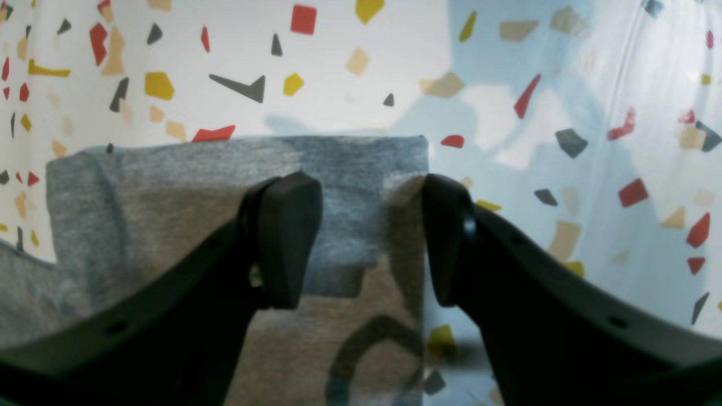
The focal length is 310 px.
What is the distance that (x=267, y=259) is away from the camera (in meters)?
0.079

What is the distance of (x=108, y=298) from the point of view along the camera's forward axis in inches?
5.31

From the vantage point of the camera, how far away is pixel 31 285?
14.0cm

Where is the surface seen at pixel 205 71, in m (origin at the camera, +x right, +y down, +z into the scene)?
(-0.057, -0.048, 0.113)

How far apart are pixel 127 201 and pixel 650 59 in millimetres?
194

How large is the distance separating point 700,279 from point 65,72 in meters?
0.246

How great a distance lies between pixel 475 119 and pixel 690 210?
7.8cm

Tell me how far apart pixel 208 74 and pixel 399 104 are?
0.071 meters

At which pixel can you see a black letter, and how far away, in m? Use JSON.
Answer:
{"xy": [361, 338], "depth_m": 0.127}

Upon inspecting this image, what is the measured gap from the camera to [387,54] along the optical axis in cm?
10.4

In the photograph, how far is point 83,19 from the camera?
0.371ft

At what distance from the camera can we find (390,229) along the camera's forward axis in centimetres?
11.6

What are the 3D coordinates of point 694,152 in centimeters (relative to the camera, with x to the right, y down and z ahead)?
(10.8, -1.7, 9.9)

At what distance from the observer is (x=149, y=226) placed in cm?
12.7

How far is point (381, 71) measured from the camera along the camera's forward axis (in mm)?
106
